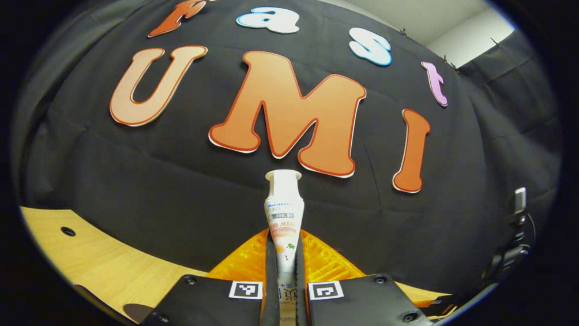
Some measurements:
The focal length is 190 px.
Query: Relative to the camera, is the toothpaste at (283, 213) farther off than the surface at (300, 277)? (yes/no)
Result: yes
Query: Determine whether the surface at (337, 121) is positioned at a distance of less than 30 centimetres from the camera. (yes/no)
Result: no
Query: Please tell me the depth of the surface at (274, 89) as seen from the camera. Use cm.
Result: roughly 45 centimetres
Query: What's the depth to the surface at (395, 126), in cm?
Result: roughly 53 centimetres
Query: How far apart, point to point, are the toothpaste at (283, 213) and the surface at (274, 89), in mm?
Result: roughly 412 millimetres
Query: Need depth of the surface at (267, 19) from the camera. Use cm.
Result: roughly 48 centimetres
